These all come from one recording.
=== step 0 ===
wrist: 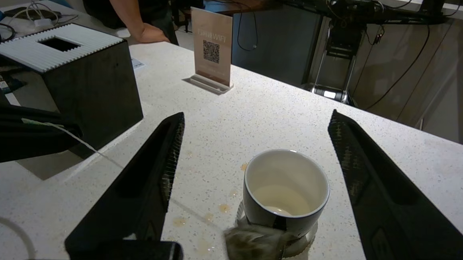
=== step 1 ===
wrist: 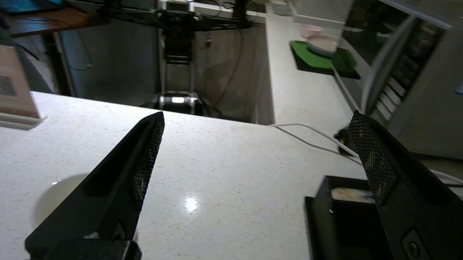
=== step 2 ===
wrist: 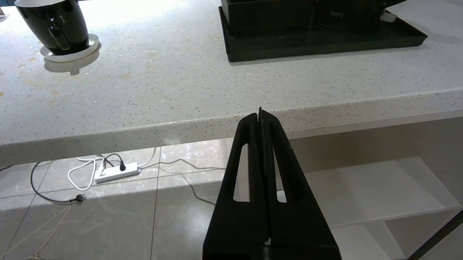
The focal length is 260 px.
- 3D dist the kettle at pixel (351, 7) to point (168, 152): 48.3 inches
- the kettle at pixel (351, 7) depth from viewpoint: 18.4 inches
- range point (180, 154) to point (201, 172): 7.1 inches
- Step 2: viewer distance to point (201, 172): 54.4 inches
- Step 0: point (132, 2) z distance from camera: 28.9 inches
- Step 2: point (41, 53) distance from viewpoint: 18.7 inches
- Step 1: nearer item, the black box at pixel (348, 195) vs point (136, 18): The black box at pixel (348, 195)
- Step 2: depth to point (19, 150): 12.6 inches
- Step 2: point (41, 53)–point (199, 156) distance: 40.8 inches
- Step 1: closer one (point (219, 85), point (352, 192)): Point (352, 192)
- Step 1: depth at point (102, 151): 19.4 inches
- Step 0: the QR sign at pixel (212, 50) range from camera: 21.6 inches
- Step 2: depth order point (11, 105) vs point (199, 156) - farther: Point (199, 156)
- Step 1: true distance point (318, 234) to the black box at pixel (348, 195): 2.8 inches
